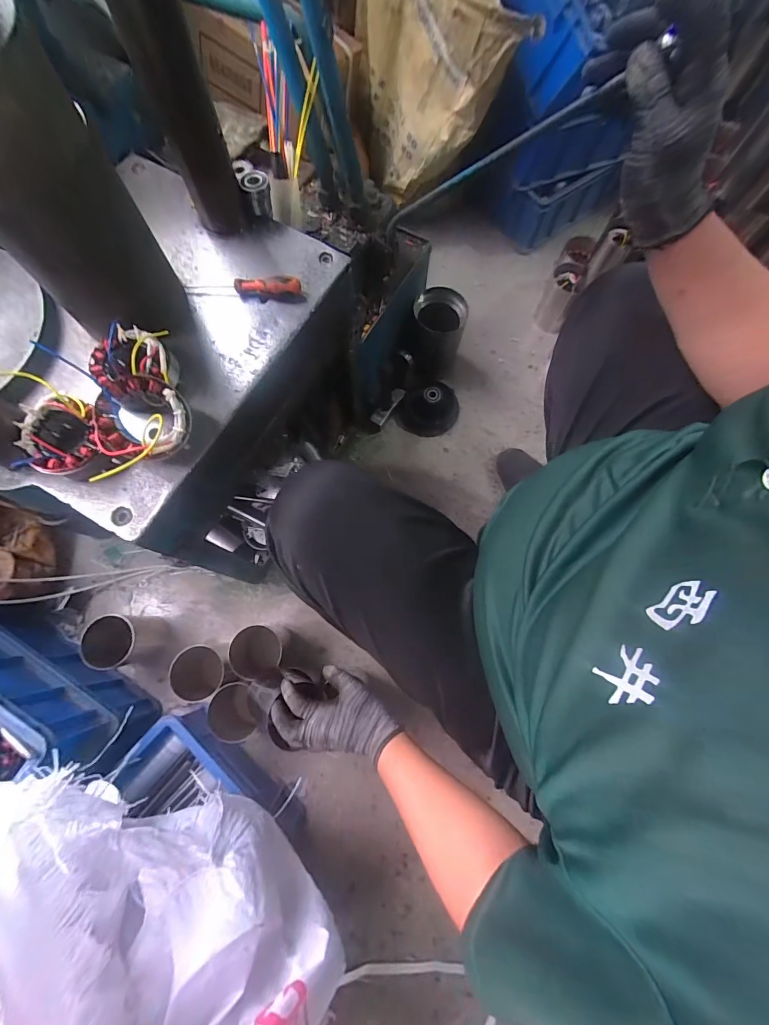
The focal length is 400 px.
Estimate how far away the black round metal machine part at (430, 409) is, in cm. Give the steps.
Edges: (395, 410), (459, 410)
Physical size ~ 15.4 cm
Apparent size = 459 - 395 = 64 px
Distance from the camera = focal length * physical size / apparent size = 400 * 15.4 / 64 = 96.2 cm
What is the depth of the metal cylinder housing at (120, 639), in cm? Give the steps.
Edges: (79, 647), (172, 631)
Physical size ~ 18.2 cm
Apparent size = sqrt((172 - 79)**2 + (647 - 631)**2) = 94 px
Distance from the camera = focal length * physical size / apparent size = 400 * 18.2 / 94 = 77.4 cm
